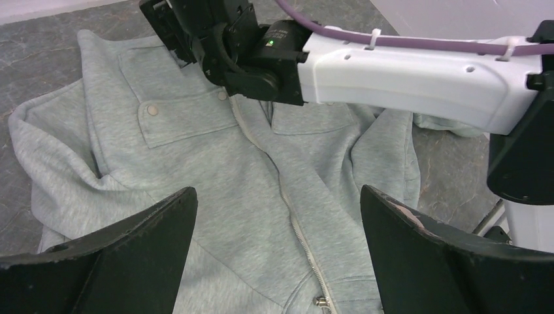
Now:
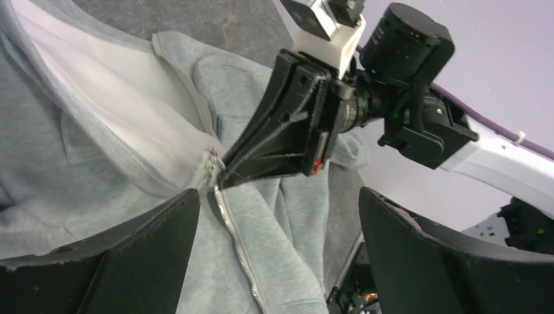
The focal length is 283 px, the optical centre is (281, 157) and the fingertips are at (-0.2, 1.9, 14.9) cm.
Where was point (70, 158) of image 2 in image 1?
[148, 144]
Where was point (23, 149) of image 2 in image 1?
[119, 139]
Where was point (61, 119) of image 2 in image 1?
[138, 116]
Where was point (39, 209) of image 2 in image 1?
[120, 175]
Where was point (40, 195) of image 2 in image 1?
[121, 167]
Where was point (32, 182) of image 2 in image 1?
[120, 159]
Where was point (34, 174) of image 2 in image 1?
[124, 155]
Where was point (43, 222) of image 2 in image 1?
[123, 185]
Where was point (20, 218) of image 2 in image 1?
[108, 181]
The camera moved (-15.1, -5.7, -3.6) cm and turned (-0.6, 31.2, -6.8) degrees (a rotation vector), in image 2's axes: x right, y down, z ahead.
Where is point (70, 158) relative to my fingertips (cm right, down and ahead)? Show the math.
Match in image 1: (148, 144)
Lens distortion: small
Corrected for the turn = (148, 144) rotated by (0.6, -31.2, 6.8) degrees = (-139, 93)
Disparity in x = -139 - 70 = -209 px
Pixels from centre = -139 - 281 = -420 px
Depth = (focal length · move right - pixels from centre · move ahead) / disparity = (283 · (-15.1) - (-420) · (-3.6)) / (-209) = (-4273.3 - 1512) / (-209) = -5785.3 / (-209) = 27.7 cm
Right of the camera ≈ -20.9 cm
Down from the camera ≈ 0.1 cm
Offset = (right, down, depth) - fingertips = (-20.9, 0.1, 27.7) - (-0.2, 1.9, 14.9) = (-20.7, -1.8, 12.8) cm
Would the fingertips close on that exact spot? no
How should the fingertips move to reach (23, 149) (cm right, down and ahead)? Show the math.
Match in image 1: (119, 139)
Lens distortion: small
Corrected for the turn = (119, 139) rotated by (0.6, -31.2, 6.8) degrees = (-221, 72)
Disparity in x = -221 - 23 = -244 px
Pixels from centre = -221 - 281 = -502 px
Depth = (focal length · move right - pixels from centre · move ahead) / disparity = (283 · (-15.1) - (-502) · (-3.6)) / (-244) = (-4273.3 - 1807.2) / (-244) = -6080.5 / (-244) = 24.9 cm
Right of the camera ≈ -23.0 cm
Down from the camera ≈ -0.7 cm
Offset = (right, down, depth) - fingertips = (-23.0, -0.7, 24.9) - (-0.2, 1.9, 14.9) = (-22.8, -2.6, 10.0) cm
Would the fingertips close on that exact spot? no
